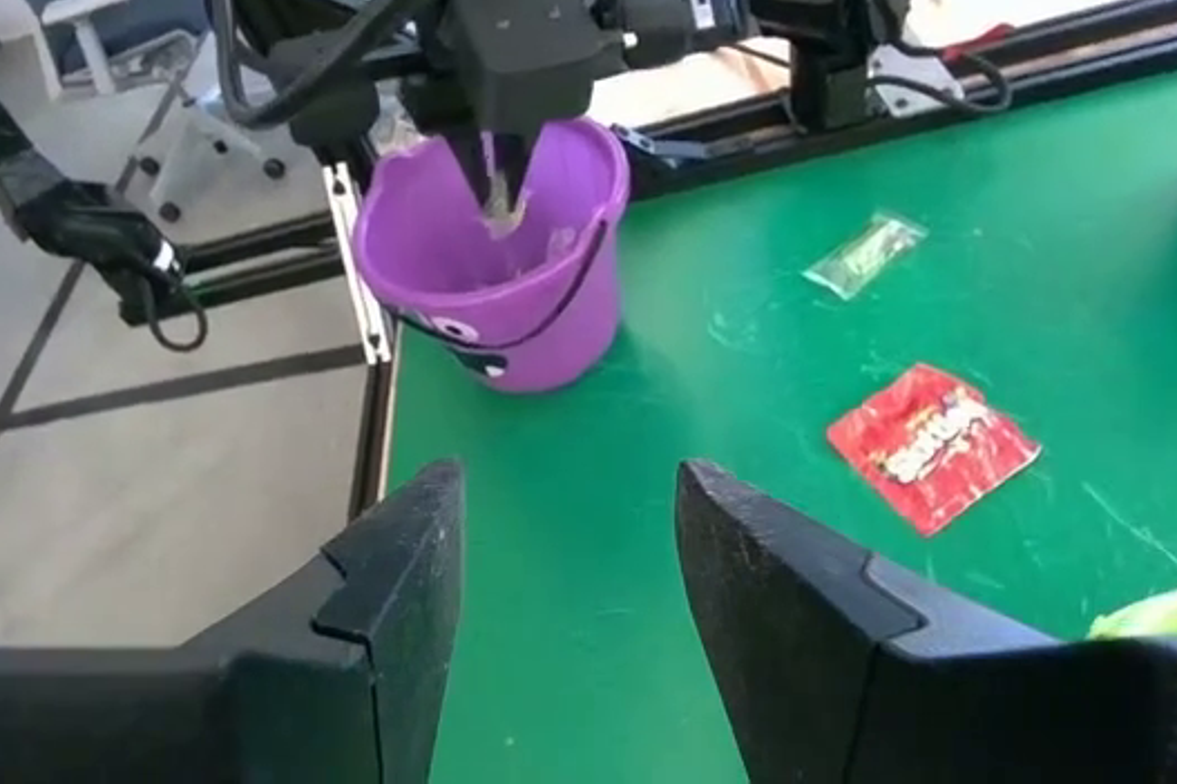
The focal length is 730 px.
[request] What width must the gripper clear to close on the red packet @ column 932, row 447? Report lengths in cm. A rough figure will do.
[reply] 7 centimeters
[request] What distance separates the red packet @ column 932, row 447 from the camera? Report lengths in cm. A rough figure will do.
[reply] 39 centimeters
